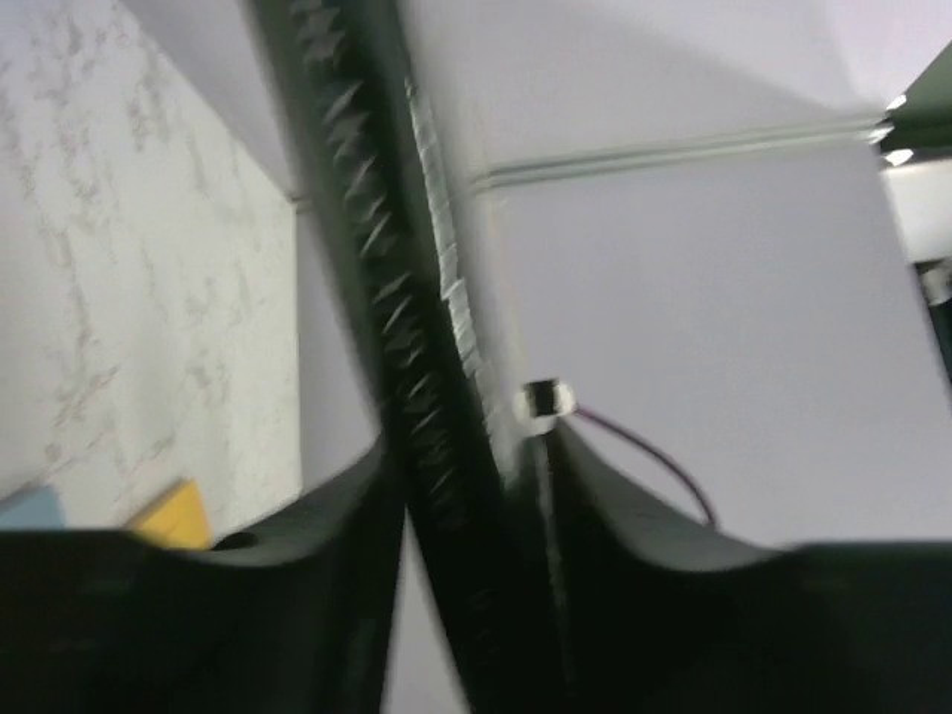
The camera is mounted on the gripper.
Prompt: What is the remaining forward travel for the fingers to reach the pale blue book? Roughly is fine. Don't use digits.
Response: Eight centimetres

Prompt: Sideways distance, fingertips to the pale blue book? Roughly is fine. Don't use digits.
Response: Twenty-eight centimetres left

